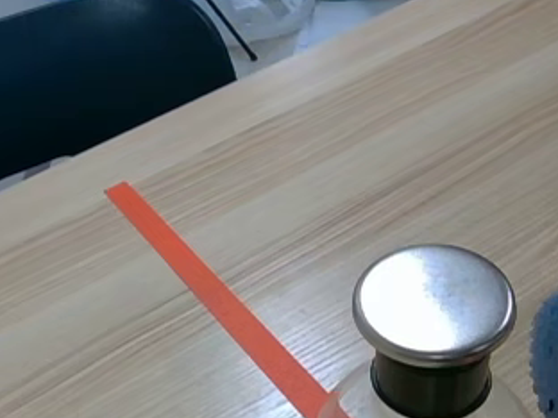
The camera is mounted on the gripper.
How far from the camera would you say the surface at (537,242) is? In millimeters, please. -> 455 millimeters from the camera.
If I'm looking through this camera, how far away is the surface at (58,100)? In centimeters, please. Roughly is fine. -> Depth: 62 centimeters.
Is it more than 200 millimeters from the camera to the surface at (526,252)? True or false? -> True
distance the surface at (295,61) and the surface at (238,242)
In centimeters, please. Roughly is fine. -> Approximately 24 centimeters.
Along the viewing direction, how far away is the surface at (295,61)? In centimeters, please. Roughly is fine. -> About 65 centimeters from the camera.
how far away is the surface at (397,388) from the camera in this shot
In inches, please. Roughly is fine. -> Roughly 9 inches from the viewpoint.
